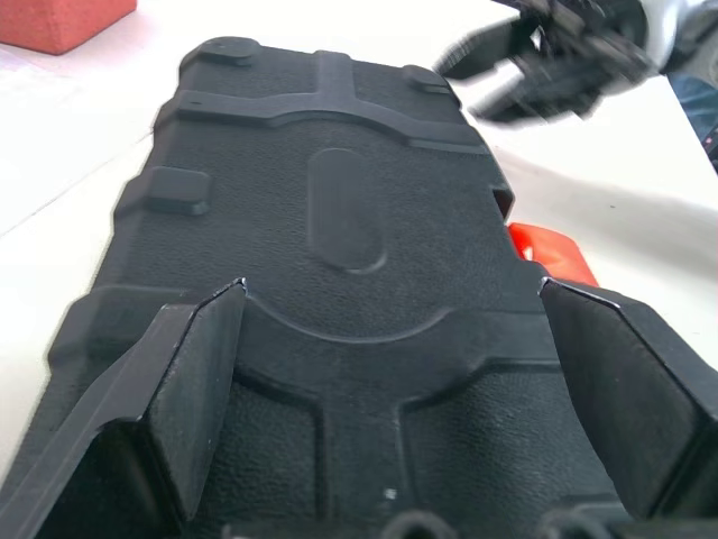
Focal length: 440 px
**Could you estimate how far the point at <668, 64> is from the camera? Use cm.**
25.0 cm

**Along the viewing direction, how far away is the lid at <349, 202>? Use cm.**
14.2 cm

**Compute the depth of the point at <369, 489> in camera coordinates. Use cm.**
8.6 cm

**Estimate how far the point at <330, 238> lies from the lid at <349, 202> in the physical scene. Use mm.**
18 mm

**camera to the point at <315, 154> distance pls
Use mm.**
157 mm

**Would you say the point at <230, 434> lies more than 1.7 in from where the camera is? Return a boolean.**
True

